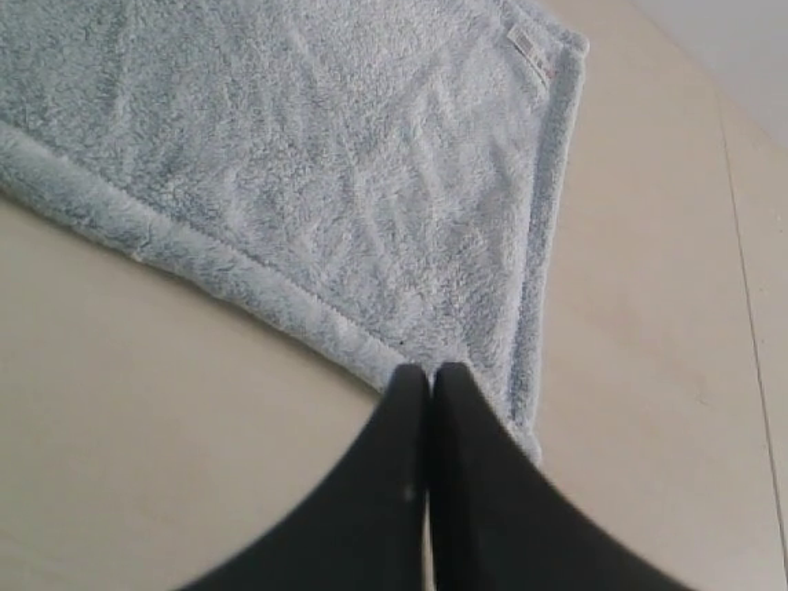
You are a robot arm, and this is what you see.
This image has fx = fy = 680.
Relative to the jaws, the side-to-side position of the towel located at [313, 123] is 0.055 m to the left.
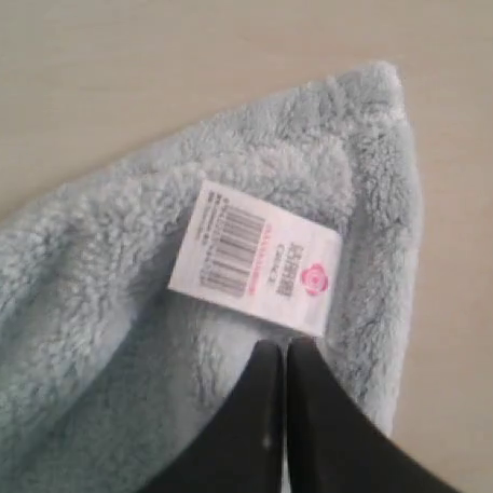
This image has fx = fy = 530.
Relative to the jaws, the side-to-side position of the towel located at [319, 148] is 0.012 m to the right.
